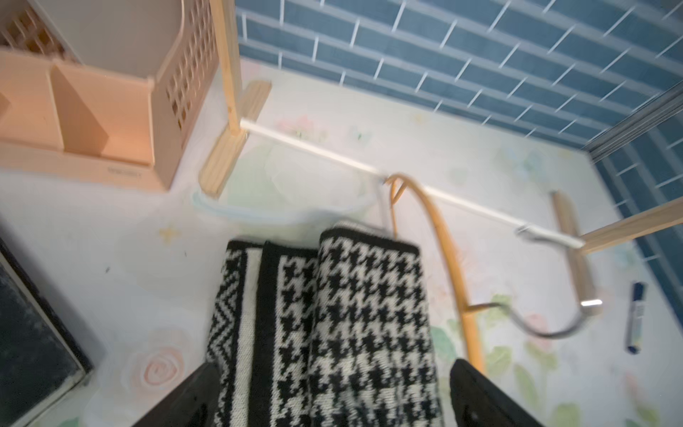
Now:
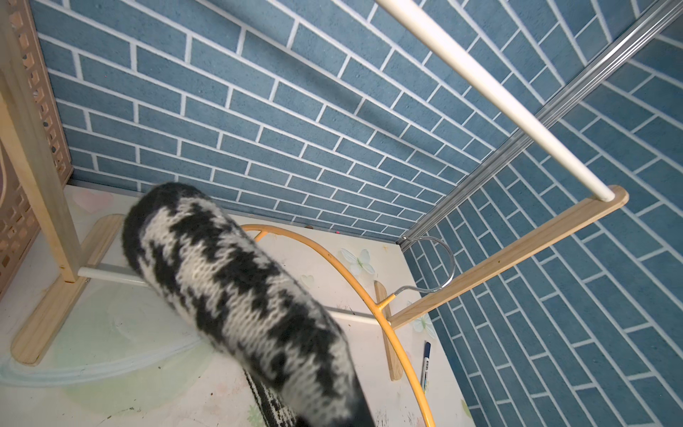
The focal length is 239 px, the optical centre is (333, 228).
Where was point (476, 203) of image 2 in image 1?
out of view
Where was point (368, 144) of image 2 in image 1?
out of view
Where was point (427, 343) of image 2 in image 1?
[638, 284]
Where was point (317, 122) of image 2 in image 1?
out of view
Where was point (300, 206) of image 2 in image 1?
[450, 87]
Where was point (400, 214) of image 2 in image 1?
[607, 98]
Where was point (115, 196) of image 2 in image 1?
[261, 66]
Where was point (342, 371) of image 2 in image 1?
moved
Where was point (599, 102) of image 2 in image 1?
out of view
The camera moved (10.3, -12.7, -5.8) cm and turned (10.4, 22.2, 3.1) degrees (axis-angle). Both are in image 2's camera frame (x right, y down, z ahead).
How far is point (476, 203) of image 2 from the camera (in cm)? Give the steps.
In image 1: out of view, so can't triangulate
Depth by eye ≈ 66.3 cm
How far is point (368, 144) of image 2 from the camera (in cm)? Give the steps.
In image 1: out of view, so can't triangulate
Depth by eye ≈ 53.6 cm
